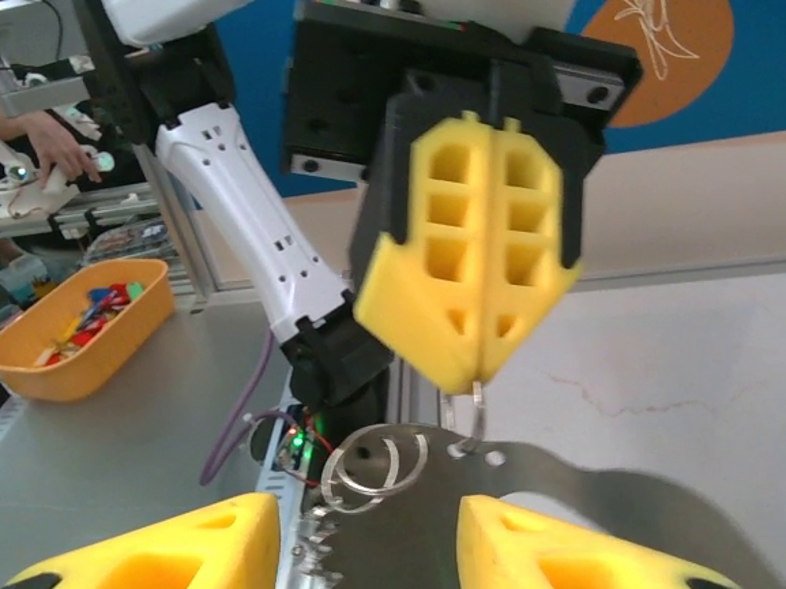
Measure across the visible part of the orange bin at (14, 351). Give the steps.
Real size ≈ 24.6 cm
Edge pixels: (11, 389), (167, 268)
Size in pixels = sqrt((167 - 11)^2 + (389 - 268)^2) = 197 px
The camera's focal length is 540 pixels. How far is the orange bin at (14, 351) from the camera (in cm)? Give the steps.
Distance = focal length * real size / size in pixels = 540 * 24.6 / 197 = 67.4 cm
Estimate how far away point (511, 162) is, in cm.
13.3
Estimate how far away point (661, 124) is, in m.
0.624
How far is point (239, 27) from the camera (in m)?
0.604
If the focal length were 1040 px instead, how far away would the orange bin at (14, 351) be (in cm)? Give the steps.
Distance = focal length * real size / size in pixels = 1040 * 24.6 / 197 = 129.9 cm
